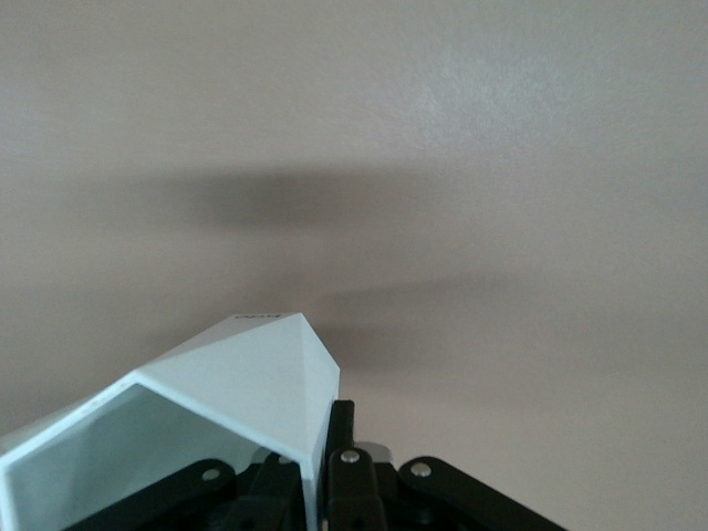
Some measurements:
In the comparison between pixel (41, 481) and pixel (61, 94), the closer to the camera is pixel (41, 481).
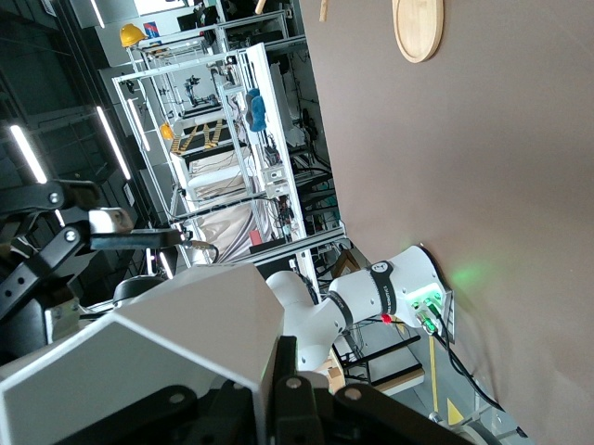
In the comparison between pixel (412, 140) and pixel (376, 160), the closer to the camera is pixel (412, 140).
